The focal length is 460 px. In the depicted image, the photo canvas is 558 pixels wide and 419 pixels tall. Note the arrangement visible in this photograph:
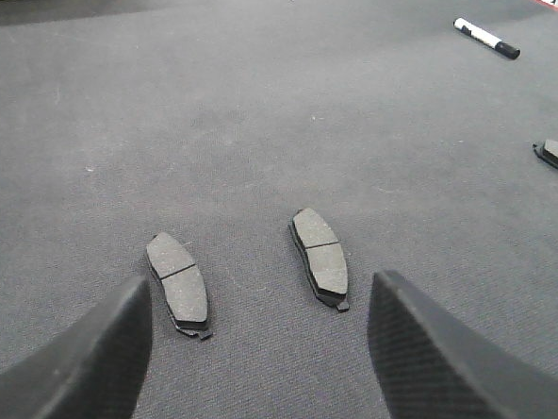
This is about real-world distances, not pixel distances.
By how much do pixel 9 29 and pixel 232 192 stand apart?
56.0cm

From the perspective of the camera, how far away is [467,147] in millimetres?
564

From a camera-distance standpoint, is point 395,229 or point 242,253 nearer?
point 242,253

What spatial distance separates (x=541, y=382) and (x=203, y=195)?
1.402ft

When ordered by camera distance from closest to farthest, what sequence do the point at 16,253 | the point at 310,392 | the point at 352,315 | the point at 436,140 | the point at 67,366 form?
the point at 67,366 → the point at 310,392 → the point at 352,315 → the point at 16,253 → the point at 436,140

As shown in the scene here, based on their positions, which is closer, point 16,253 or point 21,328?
point 21,328

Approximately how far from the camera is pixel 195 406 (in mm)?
331

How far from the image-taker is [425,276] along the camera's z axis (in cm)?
42.2

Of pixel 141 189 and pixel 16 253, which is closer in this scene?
pixel 16 253

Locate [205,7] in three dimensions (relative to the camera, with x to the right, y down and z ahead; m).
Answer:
(-0.137, -0.381, 0.858)

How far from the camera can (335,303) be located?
15.47 inches

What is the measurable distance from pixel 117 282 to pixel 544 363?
0.35m

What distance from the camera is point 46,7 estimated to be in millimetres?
828

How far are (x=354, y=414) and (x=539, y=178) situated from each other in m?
0.35

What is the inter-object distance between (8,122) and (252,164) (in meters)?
0.31

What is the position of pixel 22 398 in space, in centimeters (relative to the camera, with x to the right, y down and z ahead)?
(-3.7, 2.7, 6.7)

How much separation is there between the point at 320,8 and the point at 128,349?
2.913 feet

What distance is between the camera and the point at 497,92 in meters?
0.66

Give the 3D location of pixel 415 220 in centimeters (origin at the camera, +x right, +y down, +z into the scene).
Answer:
(13.6, 1.1, 47.1)

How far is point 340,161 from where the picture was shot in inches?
21.00

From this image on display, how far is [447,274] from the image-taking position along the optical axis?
42.6cm

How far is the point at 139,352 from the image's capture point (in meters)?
0.11

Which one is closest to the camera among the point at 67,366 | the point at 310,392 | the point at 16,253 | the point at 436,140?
the point at 67,366
